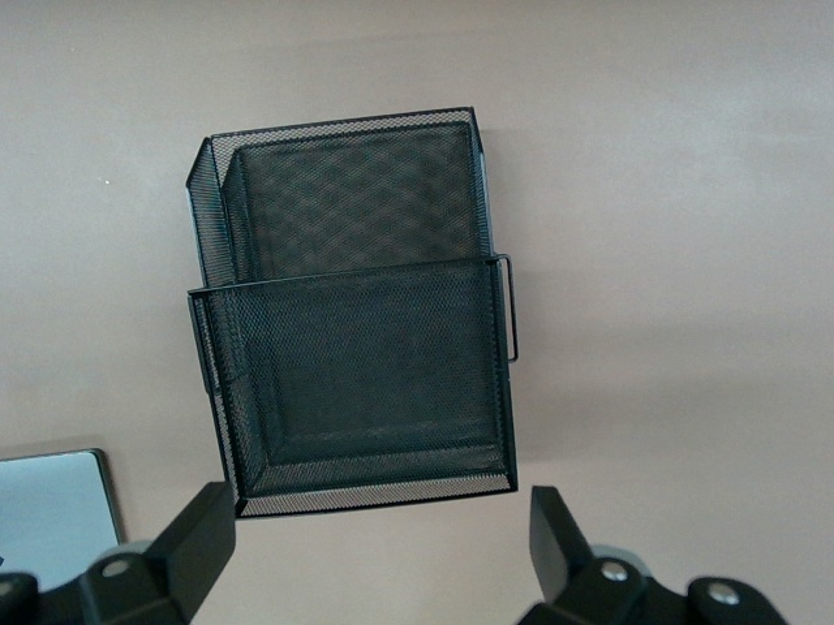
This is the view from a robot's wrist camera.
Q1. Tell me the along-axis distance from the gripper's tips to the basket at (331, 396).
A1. 395 millimeters

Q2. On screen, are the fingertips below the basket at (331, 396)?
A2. Yes

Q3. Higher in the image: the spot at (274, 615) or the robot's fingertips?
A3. The robot's fingertips

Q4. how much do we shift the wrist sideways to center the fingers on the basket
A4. Left by 85 millimeters

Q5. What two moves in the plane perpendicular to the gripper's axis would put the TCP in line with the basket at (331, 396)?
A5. Left by 85 millimeters / down by 78 millimeters

